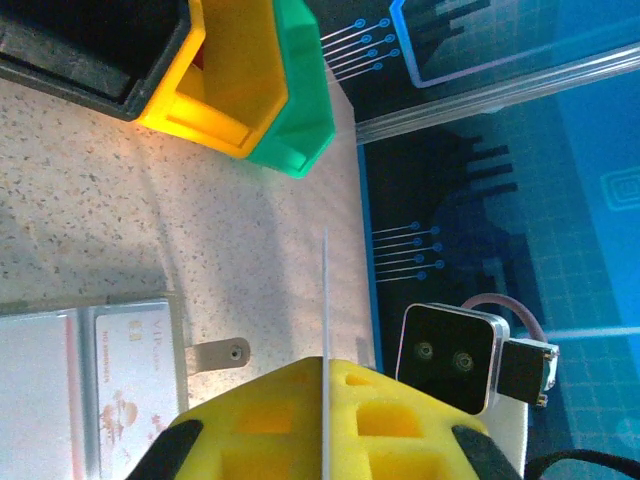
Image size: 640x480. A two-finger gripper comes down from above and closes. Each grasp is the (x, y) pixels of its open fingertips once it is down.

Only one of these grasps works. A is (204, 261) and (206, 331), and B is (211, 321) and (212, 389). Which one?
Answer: B

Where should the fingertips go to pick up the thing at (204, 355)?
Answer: [[212, 326], [212, 384]]

